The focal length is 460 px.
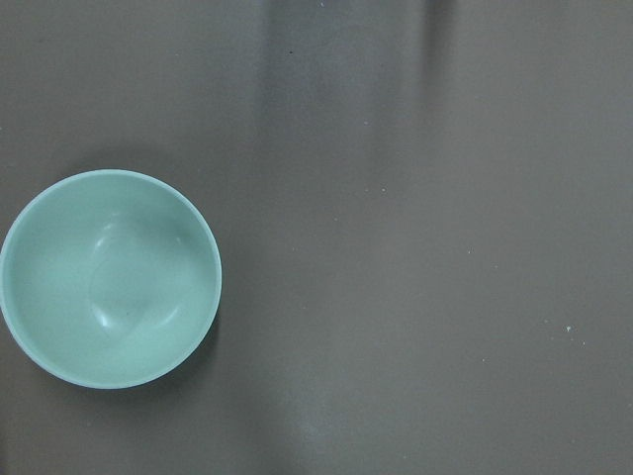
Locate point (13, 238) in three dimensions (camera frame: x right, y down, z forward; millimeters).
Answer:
(-186, 2, 279)

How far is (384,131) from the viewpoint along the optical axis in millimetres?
351

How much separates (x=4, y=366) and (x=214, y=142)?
8.73 inches

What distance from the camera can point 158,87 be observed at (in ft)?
1.11

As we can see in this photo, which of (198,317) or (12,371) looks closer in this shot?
(198,317)

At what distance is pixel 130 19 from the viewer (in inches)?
13.30

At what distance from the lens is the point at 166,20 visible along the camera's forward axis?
34.0 centimetres

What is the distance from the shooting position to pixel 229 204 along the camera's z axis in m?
0.34

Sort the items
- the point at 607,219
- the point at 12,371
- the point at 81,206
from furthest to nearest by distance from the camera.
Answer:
the point at 607,219 → the point at 12,371 → the point at 81,206

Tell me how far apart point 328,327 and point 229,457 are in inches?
4.75

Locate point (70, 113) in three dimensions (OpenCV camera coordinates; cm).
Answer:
(-18.1, -9.0, 33.4)

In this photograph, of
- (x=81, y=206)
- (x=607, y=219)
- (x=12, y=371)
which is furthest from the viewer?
(x=607, y=219)

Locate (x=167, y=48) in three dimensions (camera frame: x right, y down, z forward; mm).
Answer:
(-112, -139, 340)

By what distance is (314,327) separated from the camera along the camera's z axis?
0.34m

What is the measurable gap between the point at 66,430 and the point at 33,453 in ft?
0.09

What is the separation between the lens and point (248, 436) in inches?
13.39

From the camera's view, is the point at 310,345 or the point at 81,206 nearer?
the point at 81,206

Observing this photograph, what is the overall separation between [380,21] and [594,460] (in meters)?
0.38

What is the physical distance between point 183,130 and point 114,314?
0.14 meters

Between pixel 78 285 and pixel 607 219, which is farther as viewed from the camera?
pixel 607 219

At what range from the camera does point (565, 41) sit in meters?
0.36

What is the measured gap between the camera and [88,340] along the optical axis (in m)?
0.32

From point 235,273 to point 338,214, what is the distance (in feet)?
0.29
